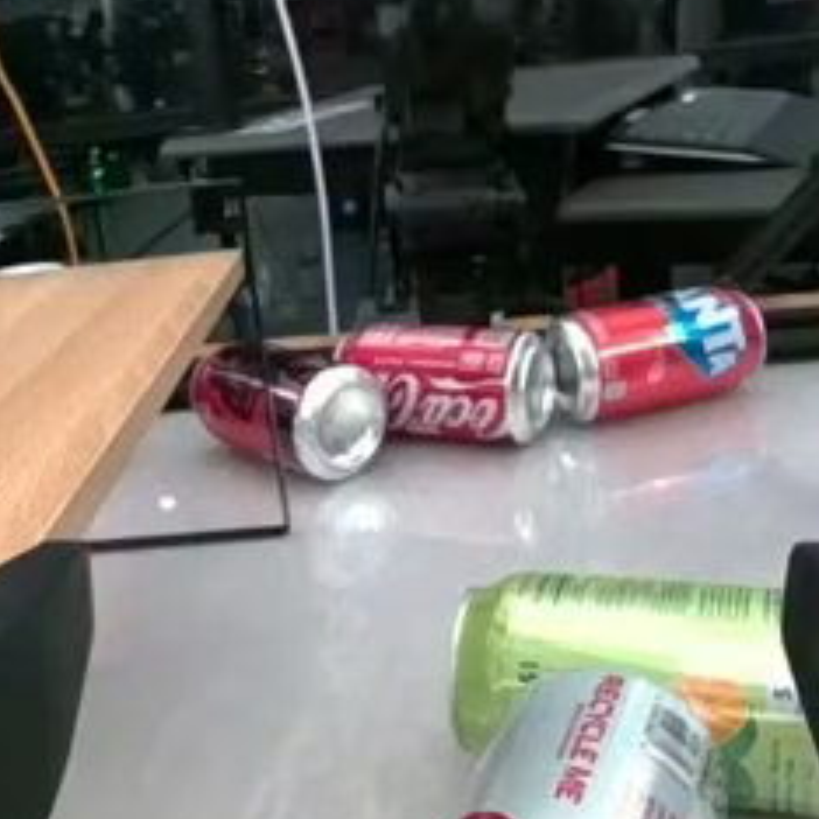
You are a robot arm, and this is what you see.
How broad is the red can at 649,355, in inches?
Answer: 2.5in
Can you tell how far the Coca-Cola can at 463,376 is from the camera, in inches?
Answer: 25.2in
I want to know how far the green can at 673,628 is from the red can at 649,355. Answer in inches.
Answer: 13.4in
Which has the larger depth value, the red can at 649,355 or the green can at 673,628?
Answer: The red can
